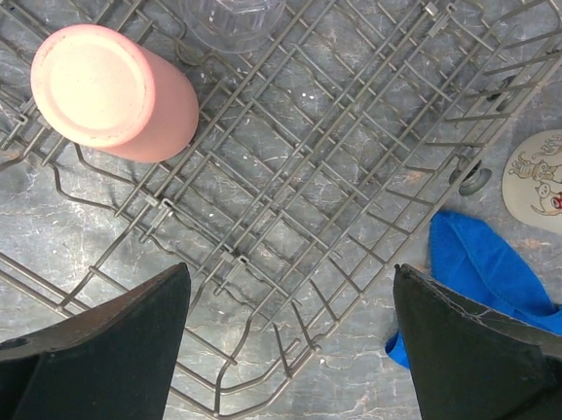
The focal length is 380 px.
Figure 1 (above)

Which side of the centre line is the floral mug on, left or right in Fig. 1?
right
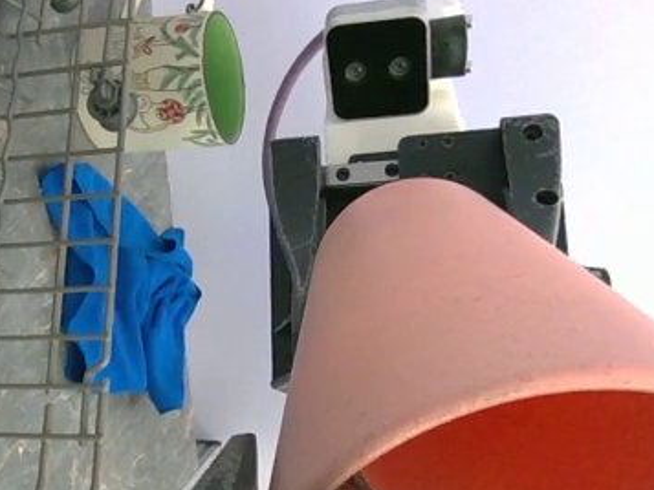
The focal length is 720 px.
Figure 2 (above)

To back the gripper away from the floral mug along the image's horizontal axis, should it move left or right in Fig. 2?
right
